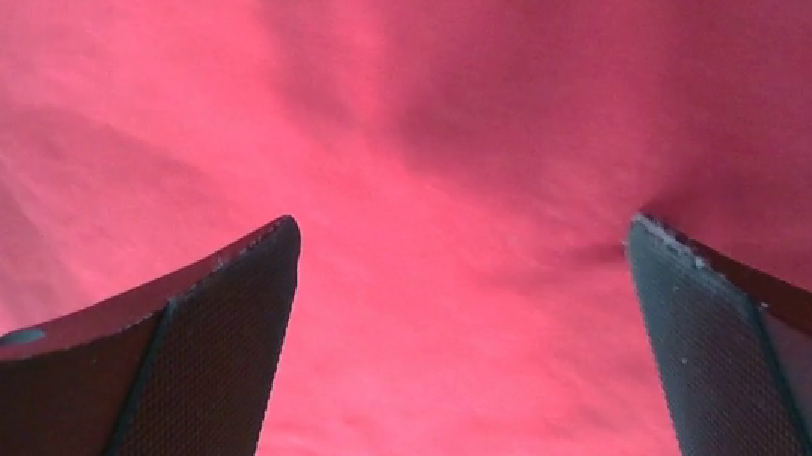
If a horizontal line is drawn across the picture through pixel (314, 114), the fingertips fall below it.
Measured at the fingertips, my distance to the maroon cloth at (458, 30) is 0.050 meters.
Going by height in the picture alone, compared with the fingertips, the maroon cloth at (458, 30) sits higher.
